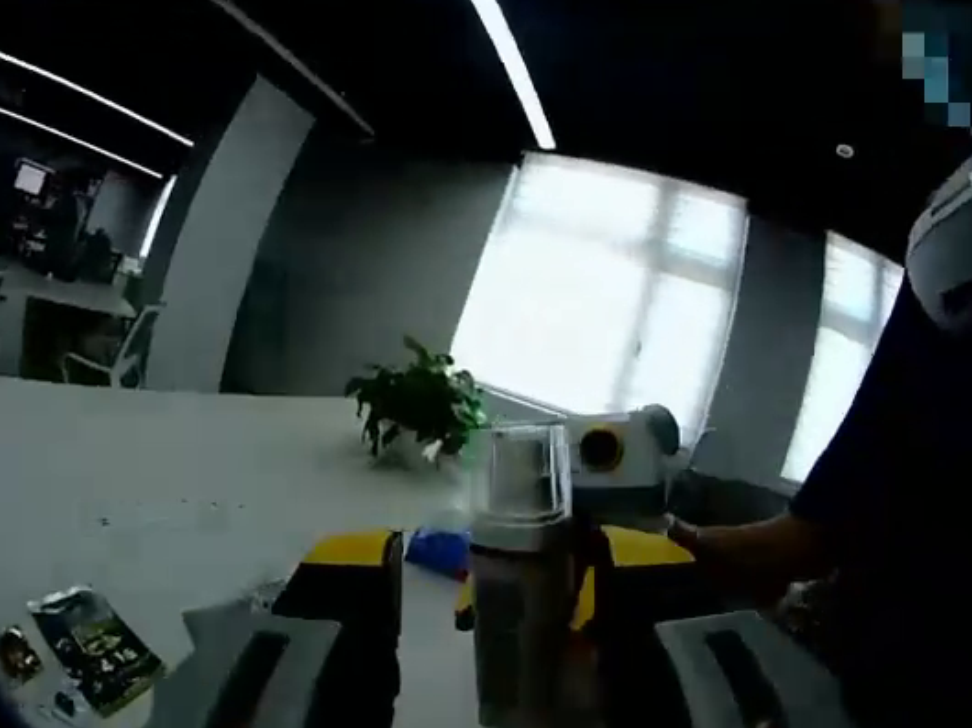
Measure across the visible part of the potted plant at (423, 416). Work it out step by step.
Actual size ≈ 32.6 cm
Edge pixels: (384, 366), (452, 453)
Apparent size = √((452 − 384)² + (453 − 366)²) = 110 px
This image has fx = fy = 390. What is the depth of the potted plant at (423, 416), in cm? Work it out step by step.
Distance from the camera = focal length × actual size ÷ apparent size = 390 × 32.6 ÷ 110 = 115.6 cm
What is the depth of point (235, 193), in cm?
220.0
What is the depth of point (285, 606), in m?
0.063
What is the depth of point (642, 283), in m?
2.431
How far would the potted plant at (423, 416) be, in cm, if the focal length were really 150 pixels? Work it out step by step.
Distance from the camera = focal length × actual size ÷ apparent size = 150 × 32.6 ÷ 110 = 44.5 cm
